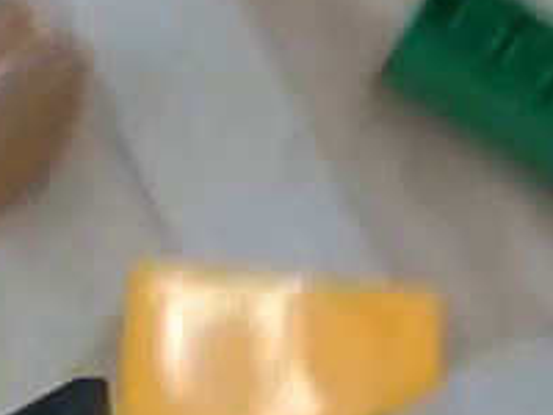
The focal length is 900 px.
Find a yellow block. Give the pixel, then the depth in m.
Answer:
(258, 413), 0.164 m

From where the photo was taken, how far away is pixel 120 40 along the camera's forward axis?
0.744 ft

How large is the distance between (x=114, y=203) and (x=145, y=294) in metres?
0.045

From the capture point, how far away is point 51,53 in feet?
0.634

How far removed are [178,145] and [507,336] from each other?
0.093 meters

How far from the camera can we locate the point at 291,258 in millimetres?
214

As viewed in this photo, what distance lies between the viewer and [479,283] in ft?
0.735

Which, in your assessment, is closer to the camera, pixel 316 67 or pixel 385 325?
pixel 385 325

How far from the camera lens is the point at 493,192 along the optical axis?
236 mm

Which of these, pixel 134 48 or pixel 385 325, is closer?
pixel 385 325

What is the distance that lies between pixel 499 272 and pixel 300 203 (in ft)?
0.177

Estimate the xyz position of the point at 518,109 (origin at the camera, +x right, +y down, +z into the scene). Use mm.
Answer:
(59, -24, 222)

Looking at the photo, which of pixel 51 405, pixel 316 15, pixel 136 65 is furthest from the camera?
pixel 316 15

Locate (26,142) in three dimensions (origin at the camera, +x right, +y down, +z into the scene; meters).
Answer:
(-0.053, -0.014, 0.192)

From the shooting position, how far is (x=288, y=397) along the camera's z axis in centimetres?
16.6

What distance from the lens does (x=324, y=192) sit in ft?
0.733

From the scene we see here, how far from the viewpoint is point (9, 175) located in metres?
0.192

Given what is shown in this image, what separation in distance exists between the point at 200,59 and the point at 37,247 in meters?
0.065
